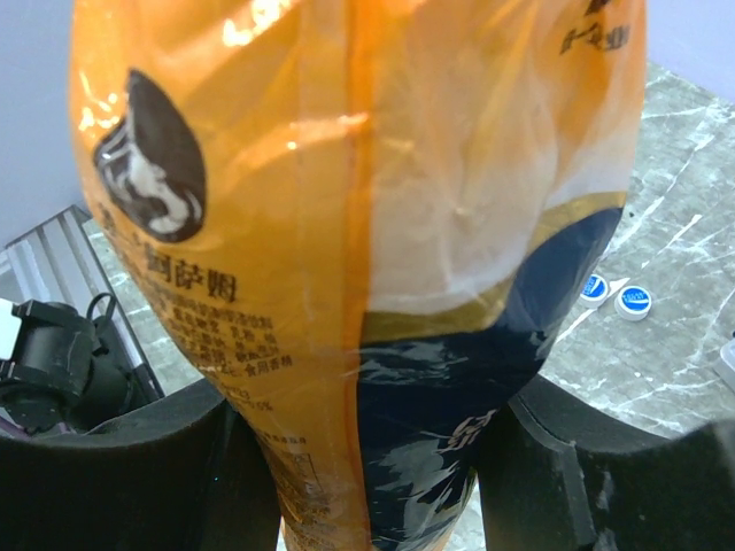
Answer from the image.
the spot at (98,274) z distance from camera: 624 millimetres
the spot at (24,420) depth value: 426 millimetres
the spot at (726,78) distance to camera: 545 millimetres
sensor-to-spot at (600,96) distance: 60 millimetres
